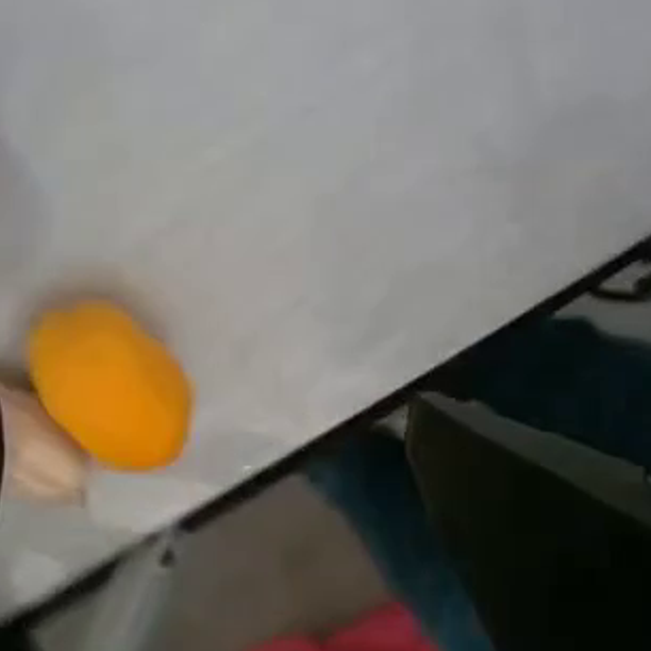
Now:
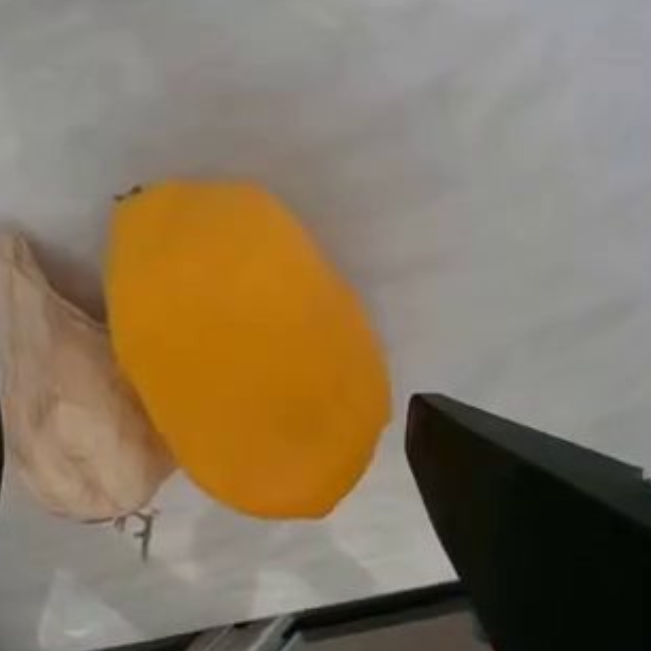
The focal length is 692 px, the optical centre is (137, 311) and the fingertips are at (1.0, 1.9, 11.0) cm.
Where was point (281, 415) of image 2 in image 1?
[136, 416]
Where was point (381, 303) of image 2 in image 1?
[181, 333]
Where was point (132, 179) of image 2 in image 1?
[31, 313]
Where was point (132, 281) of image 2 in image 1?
[45, 368]
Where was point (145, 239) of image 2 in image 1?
[48, 345]
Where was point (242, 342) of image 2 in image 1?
[113, 386]
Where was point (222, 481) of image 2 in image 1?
[115, 457]
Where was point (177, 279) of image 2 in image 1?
[75, 367]
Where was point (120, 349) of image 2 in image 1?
[46, 404]
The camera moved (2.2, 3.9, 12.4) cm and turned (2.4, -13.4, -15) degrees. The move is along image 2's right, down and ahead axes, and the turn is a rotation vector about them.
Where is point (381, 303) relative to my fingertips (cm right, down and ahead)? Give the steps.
Match in image 1: (181, 333)
Lens distortion: small
With the camera's turn undone = (181, 333) rotated by (-2.4, 13.4, 15) degrees = (336, 396)
Parallax in y = 396 - 303 = 93 px
Pixels from centre = 396 - 311 = 85 px
Depth = (focal length * move down - pixels from centre * move ahead) / parallax = (692 * 3.9 - 85 * 12.4) / 93 = (2698.8 - 1054) / 93 = 1644.8 / 93 = 17.7 cm
Right of the camera = (x - centre x) * depth / focal length = (381 - 137) * 17.7 / 692 = 6.2 cm
Down from the camera = (y - centre y) * depth / focal length = (303 - 311) * 17.7 / 692 = -0.2 cm
Offset = (right, down, depth) - fingertips = (6.2, -0.2, 17.7) - (1.0, 1.9, 11.0) = (5.2, -2.1, 6.7) cm
If I closed now, would that point be between the fingertips? no
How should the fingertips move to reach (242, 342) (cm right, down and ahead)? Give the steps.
Match in image 1: (113, 386)
Lens distortion: small
With the camera's turn undone = (113, 386) rotated by (-2.4, 13.4, 15) degrees = (252, 429)
Parallax in y = 429 - 342 = 87 px
Pixels from centre = 429 - 311 = 118 px
Depth = (focal length * move down - pixels from centre * move ahead) / parallax = (692 * 3.9 - 118 * 12.4) / 87 = (2698.8 - 1463.2) / 87 = 1235.6 / 87 = 14.2 cm
Right of the camera = (x - centre x) * depth / focal length = (242 - 137) * 14.2 / 692 = 2.2 cm
Down from the camera = (y - centre y) * depth / focal length = (342 - 311) * 14.2 / 692 = 0.6 cm
Offset = (right, down, depth) - fingertips = (2.2, 0.6, 14.2) - (1.0, 1.9, 11.0) = (1.2, -1.3, 3.2) cm
If I closed now, would that point be between the fingertips? no
